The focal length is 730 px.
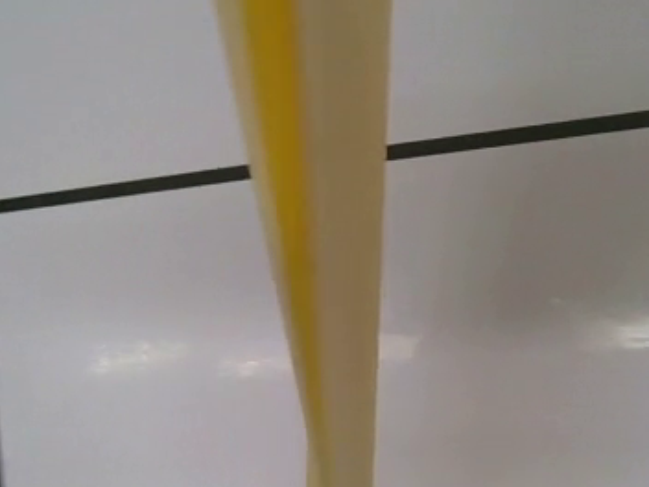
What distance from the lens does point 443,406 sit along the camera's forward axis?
17.9 cm

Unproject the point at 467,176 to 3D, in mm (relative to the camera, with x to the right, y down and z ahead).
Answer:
(35, -16, 181)

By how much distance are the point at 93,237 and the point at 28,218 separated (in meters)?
0.021

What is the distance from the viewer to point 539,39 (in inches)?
7.05

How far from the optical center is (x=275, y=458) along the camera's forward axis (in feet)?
0.618

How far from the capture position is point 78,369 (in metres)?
0.204

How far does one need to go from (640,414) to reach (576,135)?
0.223 ft

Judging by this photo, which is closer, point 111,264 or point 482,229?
point 482,229

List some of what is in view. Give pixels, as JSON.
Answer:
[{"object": "plane", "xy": [308, 144]}]

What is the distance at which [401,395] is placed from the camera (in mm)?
182

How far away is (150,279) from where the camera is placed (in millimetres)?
200

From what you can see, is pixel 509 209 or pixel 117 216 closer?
pixel 509 209

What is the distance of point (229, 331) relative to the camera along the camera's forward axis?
0.635ft

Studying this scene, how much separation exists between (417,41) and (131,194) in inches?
3.39

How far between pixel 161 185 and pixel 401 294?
0.072 m

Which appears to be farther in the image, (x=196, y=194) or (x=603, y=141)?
(x=196, y=194)

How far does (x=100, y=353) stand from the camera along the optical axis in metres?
0.202

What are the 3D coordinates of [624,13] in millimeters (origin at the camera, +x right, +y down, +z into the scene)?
(70, -53, 175)
